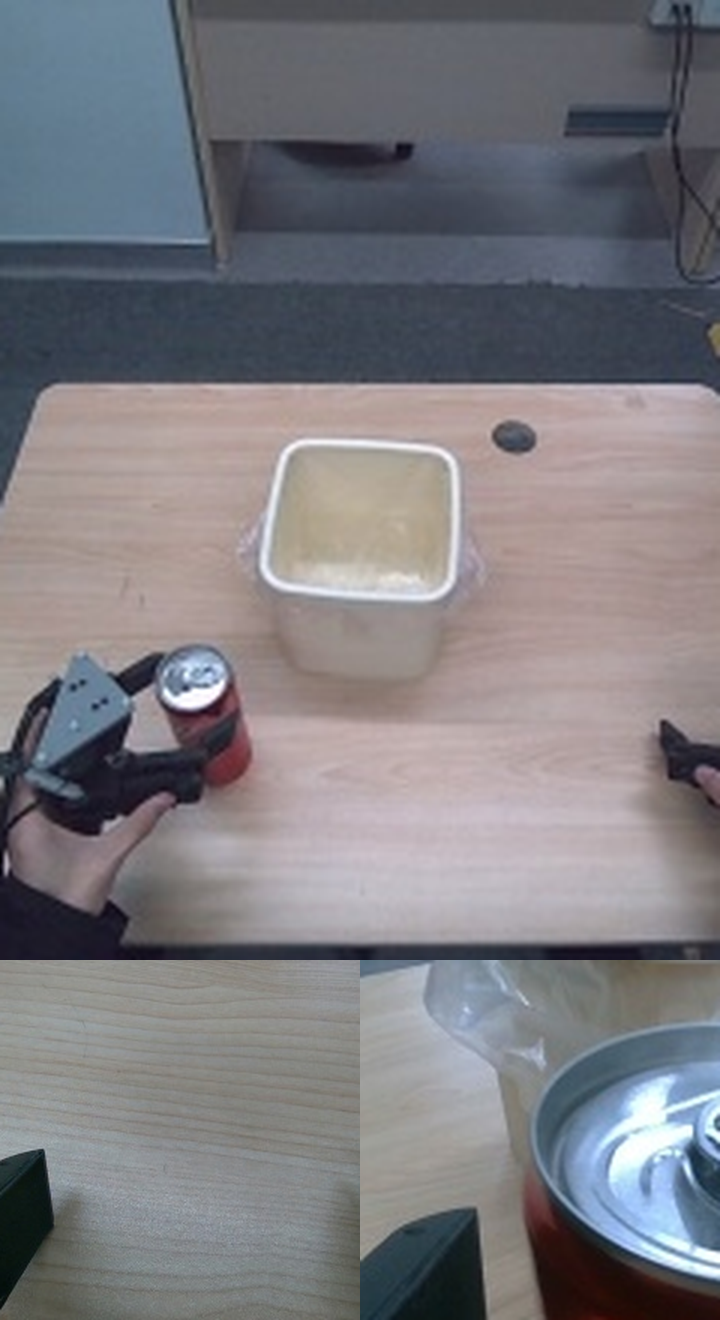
Is the camera more than 0.9 m away from pixel (373, 1117)? True or false?
Answer: False.
Which lies at the greater depth: pixel (529, 1069) or pixel (415, 1171)?
Answer: Pixel (415, 1171).
Tell me whether pixel (490, 991) is closer to the camera than pixel (436, 1201). True or false?
Answer: True.
Give me the direct distance from pixel (490, 991) to pixel (529, 1069). Give it in meters.
Answer: ~0.04 m.
How far is pixel (415, 1033) from me, looking through this camera in meters?
Answer: ~0.45 m.
